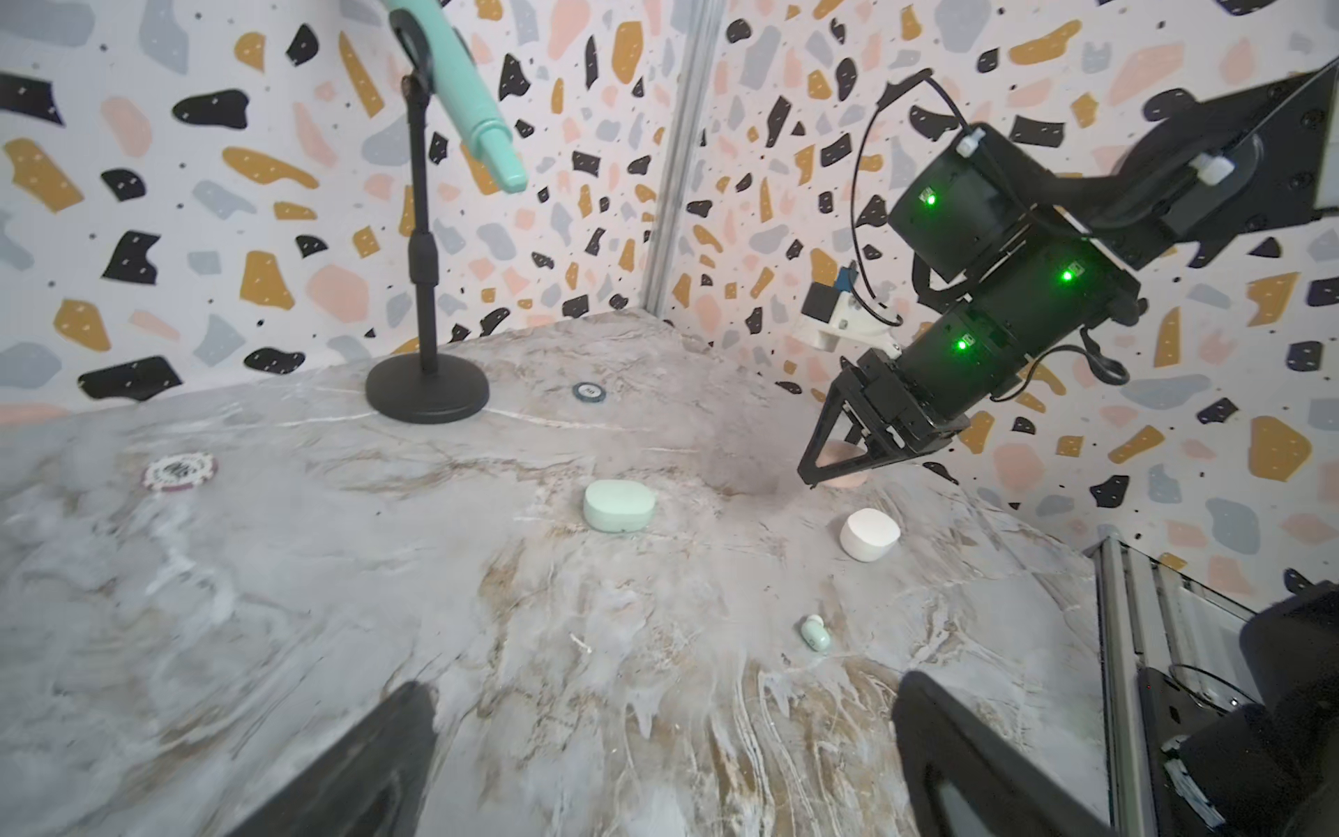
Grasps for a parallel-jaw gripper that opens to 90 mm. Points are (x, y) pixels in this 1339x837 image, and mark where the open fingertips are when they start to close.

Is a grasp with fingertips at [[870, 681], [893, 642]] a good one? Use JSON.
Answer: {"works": false, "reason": "misses"}

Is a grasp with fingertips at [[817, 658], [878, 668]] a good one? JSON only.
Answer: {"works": false, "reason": "slips"}

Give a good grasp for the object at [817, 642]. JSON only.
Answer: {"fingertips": [[788, 632], [835, 640]]}

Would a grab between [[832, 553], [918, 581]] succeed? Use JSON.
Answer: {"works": false, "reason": "slips"}

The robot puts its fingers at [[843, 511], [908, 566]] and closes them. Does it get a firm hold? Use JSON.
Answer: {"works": true}

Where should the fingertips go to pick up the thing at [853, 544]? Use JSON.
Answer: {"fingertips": [[834, 522], [898, 563]]}

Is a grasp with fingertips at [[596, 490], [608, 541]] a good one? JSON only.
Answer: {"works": true}

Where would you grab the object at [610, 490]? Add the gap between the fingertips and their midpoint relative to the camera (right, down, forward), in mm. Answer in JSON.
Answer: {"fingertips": [[572, 512], [658, 513]], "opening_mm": 75, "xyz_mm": [-38, 58, 404]}

